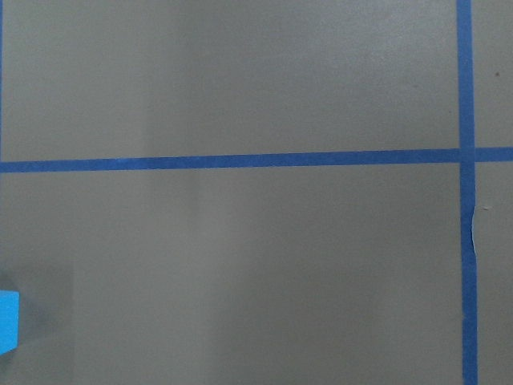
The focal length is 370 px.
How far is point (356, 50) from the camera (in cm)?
28.1
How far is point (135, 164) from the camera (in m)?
0.311
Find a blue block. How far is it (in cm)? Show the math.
Location: (10, 298)
Edges: (9, 291), (9, 350)
Size in the image = 350 - 291 = 59 px
Physical size ≈ 5.0 cm
Distance from the camera = focal length × physical size / size in the image = 370 × 5.0 / 59 = 31.4 cm
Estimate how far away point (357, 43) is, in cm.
28.1
